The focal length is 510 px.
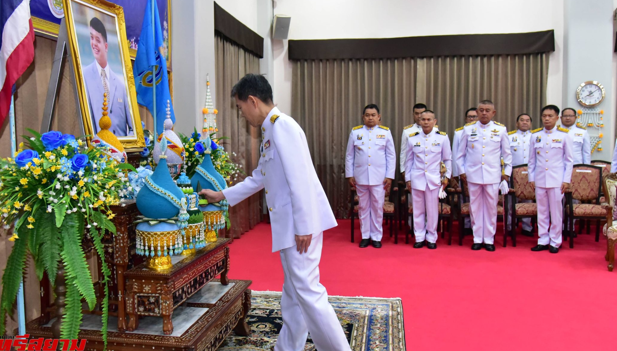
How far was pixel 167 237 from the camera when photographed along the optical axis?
2.25 meters

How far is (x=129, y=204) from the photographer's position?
230cm

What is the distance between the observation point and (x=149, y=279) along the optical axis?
223cm

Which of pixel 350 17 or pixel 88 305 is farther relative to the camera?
pixel 350 17

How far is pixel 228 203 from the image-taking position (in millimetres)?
2816

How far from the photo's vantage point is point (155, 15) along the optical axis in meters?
3.22

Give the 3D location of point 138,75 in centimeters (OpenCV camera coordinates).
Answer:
(-113, -66, 337)

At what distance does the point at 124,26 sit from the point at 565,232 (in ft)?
18.6

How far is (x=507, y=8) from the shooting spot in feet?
25.7

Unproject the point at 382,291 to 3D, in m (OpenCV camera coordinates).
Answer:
(0.59, 0.93, 4.15)

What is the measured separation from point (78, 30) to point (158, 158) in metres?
0.86

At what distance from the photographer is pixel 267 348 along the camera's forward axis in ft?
9.65

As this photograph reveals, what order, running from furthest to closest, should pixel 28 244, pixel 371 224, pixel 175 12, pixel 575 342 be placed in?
pixel 371 224 > pixel 175 12 > pixel 575 342 > pixel 28 244

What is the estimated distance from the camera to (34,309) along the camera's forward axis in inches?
118

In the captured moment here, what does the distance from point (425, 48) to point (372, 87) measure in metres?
0.95

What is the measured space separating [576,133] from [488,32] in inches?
80.4

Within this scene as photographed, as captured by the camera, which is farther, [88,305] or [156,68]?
[156,68]

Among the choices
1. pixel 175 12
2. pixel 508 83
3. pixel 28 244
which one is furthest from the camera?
pixel 508 83

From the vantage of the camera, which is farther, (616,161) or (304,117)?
(304,117)

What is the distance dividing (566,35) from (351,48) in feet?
9.88

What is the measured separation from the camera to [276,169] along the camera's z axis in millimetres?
2500

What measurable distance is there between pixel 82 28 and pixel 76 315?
163 centimetres

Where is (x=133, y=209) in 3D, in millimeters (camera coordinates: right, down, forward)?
(-811, 159, 2346)
